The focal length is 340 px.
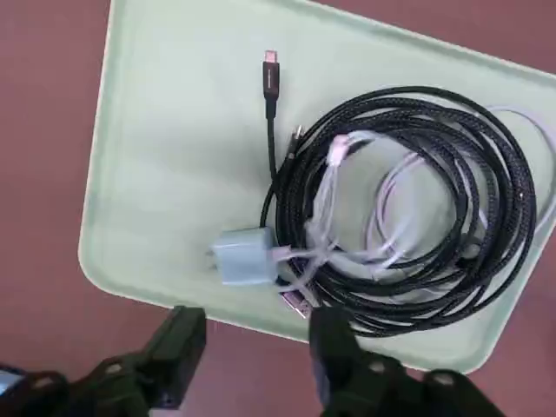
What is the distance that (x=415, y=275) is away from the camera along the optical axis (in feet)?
0.93

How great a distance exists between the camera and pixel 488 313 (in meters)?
0.30

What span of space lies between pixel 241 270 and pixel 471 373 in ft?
0.81

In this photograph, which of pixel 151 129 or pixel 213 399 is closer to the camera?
pixel 151 129

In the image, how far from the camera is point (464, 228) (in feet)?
0.91

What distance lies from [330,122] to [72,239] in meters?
0.24

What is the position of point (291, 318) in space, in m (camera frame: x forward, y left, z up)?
(0.308, -0.010, -0.098)

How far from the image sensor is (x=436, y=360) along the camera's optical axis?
0.32 metres

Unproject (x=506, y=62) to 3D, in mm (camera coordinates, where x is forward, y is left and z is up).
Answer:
(247, -167, 110)

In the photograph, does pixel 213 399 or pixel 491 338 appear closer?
pixel 491 338

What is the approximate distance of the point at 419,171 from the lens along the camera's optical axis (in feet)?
0.90

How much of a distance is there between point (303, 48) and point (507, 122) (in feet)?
0.56

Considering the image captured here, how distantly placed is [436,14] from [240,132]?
0.559 feet

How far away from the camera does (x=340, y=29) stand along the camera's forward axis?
0.25 meters

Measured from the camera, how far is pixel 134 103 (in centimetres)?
26.4

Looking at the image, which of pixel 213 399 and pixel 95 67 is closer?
pixel 95 67

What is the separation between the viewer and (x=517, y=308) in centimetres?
30.3
